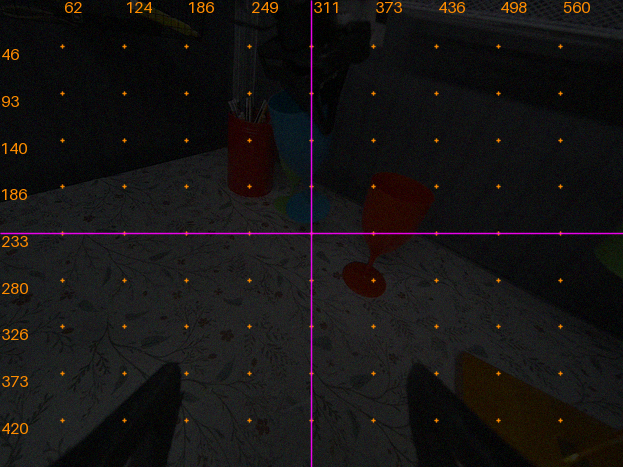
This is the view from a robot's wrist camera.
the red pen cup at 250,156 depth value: 52.8 cm
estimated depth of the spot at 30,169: 45.7 cm
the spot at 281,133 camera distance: 31.6 cm
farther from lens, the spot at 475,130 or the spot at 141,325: the spot at 475,130
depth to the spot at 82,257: 36.5 cm
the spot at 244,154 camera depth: 52.5 cm
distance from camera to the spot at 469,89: 48.5 cm
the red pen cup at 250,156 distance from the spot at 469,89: 42.0 cm
